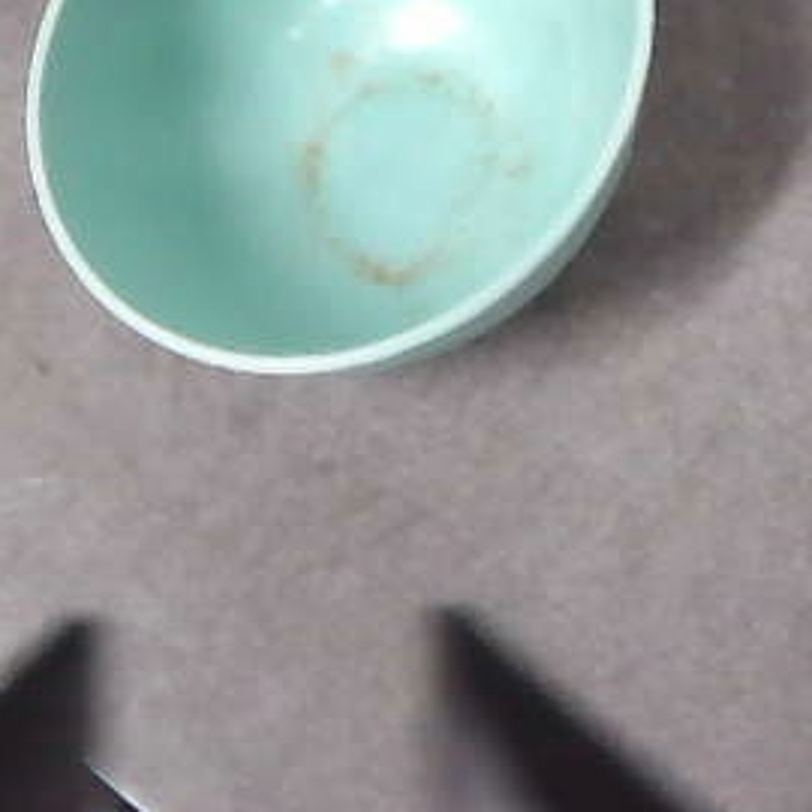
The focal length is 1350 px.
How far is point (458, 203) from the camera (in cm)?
28.6
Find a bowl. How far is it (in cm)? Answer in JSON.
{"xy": [344, 40], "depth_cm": 30.0}
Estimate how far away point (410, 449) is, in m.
0.28
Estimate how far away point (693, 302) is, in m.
0.26
